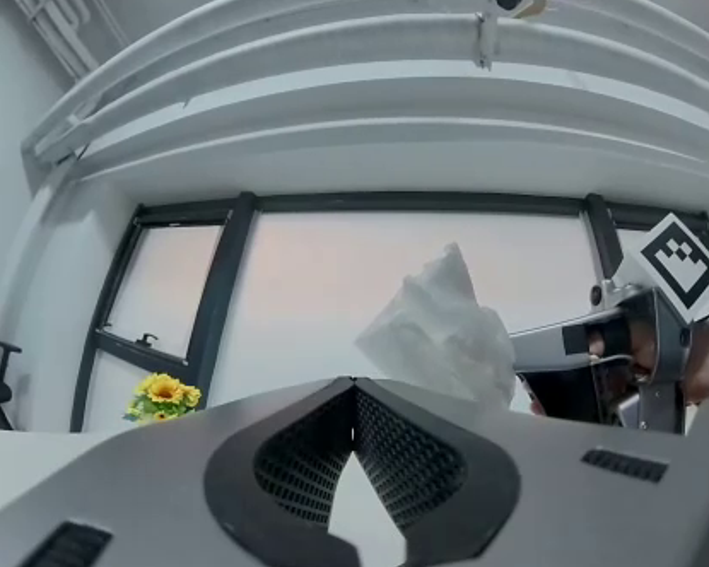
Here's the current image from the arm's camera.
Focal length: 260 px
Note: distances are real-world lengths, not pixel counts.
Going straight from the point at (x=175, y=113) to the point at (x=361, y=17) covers 1031 mm.
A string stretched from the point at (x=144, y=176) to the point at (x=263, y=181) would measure 781 mm.
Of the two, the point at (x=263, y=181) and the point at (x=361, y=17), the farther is the point at (x=263, y=181).
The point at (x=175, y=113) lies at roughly 991 mm from the camera.
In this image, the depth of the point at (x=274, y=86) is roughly 860 mm.
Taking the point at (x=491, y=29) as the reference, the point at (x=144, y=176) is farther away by 631 mm.
